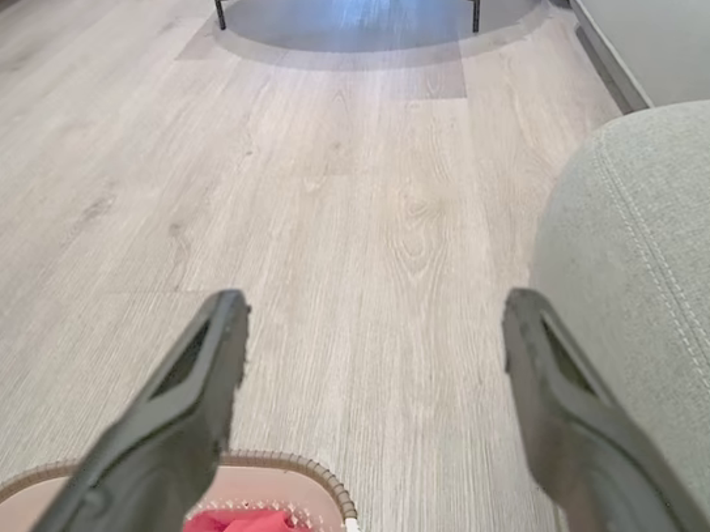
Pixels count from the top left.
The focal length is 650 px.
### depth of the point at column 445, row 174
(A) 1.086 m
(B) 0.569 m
(A)

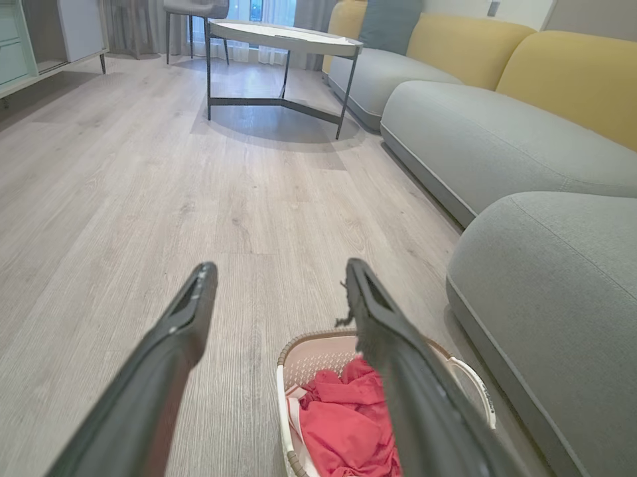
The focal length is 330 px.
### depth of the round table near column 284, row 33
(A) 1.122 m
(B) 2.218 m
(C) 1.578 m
(C)

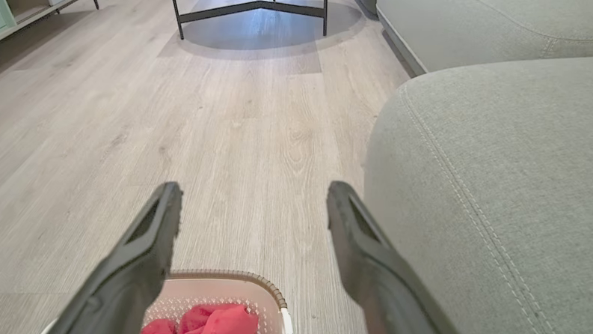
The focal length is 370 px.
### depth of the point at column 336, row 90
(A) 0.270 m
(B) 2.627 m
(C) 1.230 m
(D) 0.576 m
(C)

